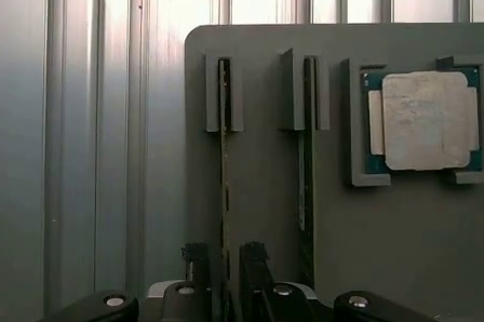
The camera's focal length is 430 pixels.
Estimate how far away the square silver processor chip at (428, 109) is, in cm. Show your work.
True size: about 4.4 cm
Opposite edges: (428, 71), (430, 170)
Apparent size = sqrt((430 - 428)^2 + (170 - 71)^2) = 99 px
Depth = focal length * true size / apparent size = 430 * 4.4 / 99 = 19.1 cm
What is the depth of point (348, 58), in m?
0.19
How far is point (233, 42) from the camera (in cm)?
20.1
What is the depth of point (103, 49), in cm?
20.7
